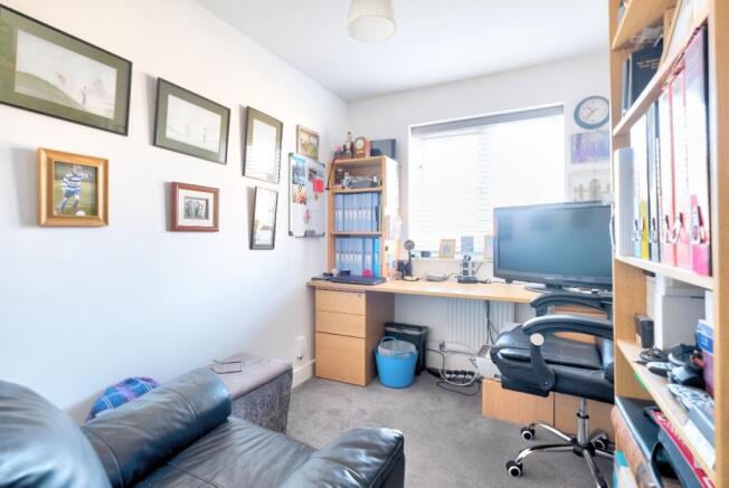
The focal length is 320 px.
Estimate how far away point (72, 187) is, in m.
1.216
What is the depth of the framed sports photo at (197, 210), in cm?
168.8
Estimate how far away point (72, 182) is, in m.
1.216
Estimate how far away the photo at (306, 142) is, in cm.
250.9
